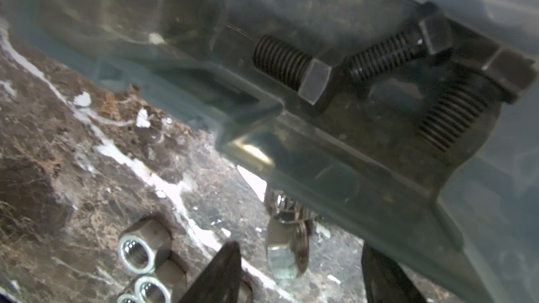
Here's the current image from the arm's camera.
If you read the image row by row starting at the bottom edge, which of the marble or the hex nut at pixel (x=287, y=237) comes up first?
(A) the hex nut (B) the marble
A
From the camera's view, is it untrue that the marble is not to the right of the hex nut at pixel (x=287, y=237)?
(A) no (B) yes
A
If someone said the marble is to the right of the hex nut at pixel (x=287, y=237) in this photo, would they be right?
(A) yes (B) no
B
If depth is the z coordinate along the optical axis, pointing away from the lens, is the depth of the marble higher than that of the hex nut at pixel (x=287, y=237)?
(A) yes (B) no
A
If they were matching objects, which would take up more pixels in this wrist-camera shot, the hex nut at pixel (x=287, y=237) or the marble?
(A) the hex nut (B) the marble
A
